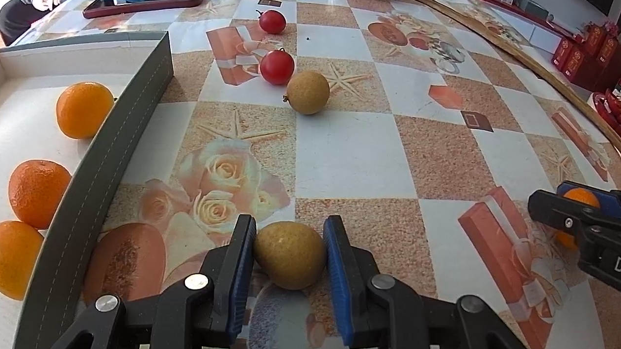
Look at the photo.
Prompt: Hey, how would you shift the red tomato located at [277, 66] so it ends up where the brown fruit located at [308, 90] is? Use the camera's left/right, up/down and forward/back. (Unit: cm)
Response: right: 1.8, down: 2.0, back: 2.2

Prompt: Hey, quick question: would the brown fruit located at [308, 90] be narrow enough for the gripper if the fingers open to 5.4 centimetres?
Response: Yes

